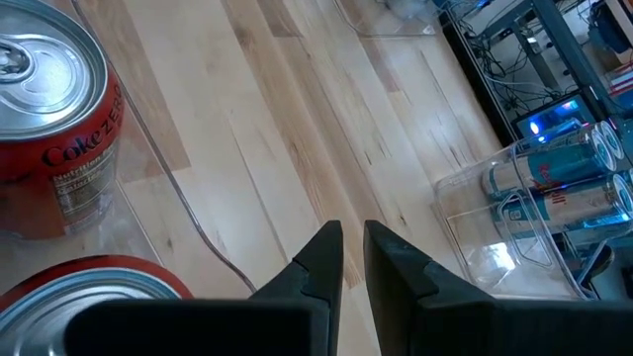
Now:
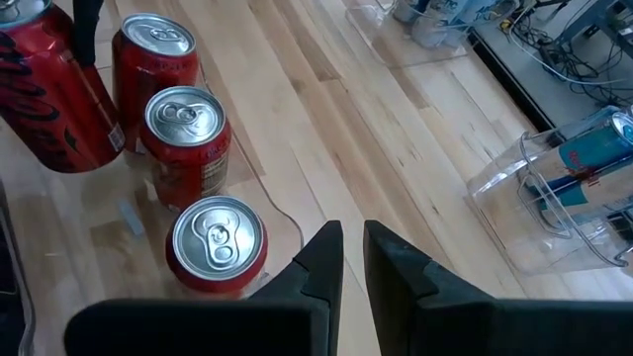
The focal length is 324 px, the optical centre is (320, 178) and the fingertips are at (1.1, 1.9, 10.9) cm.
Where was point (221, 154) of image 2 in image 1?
[102, 150]
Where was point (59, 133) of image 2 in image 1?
out of view
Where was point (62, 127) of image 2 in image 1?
out of view
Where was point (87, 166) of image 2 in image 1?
out of view
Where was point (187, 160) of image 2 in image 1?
[15, 169]
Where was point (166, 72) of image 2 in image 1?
out of view
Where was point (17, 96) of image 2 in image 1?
out of view
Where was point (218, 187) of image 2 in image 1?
[99, 196]
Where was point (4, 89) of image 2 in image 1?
out of view
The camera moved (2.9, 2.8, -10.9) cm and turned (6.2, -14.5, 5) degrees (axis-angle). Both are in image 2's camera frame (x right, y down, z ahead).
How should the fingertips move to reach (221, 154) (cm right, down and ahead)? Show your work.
In image 1: (102, 150)
Lens distortion: small
Without the rotation = (102, 150) rotated by (-6.2, 14.5, -5) degrees = (206, 200)
Parallax in y = 200 - 154 = 46 px
Pixels from centre = 200 - 178 = 22 px
Depth = (focal length * move down - pixels from centre * move ahead) / parallax = (324 * 2.8 - 22 * (-10.9)) / 46 = (907.2 - (-239.8)) / 46 = 1147 / 46 = 24.9 cm
Right of the camera = (x - centre x) * depth / focal length = (221 - 320) * 24.9 / 324 = -7.6 cm
Down from the camera = (y - centre y) * depth / focal length = (154 - 178) * 24.9 / 324 = -1.8 cm
From the fingertips = (right, down, depth) - fingertips = (-7.6, -1.8, 24.9) - (1.1, 1.9, 10.9) = (-8.7, -3.7, 14.0) cm
Between the fingers? no
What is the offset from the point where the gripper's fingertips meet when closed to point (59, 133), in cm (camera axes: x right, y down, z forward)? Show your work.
In image 1: out of view, so can't triangulate
Depth by eye ≈ 22.9 cm
Right of the camera ≈ -18.7 cm
Down from the camera ≈ -3.3 cm
From the fingertips = (right, down, depth) - fingertips = (-18.7, -3.3, 22.9) - (1.1, 1.9, 10.9) = (-19.8, -5.2, 12.0) cm
Between the fingers? no
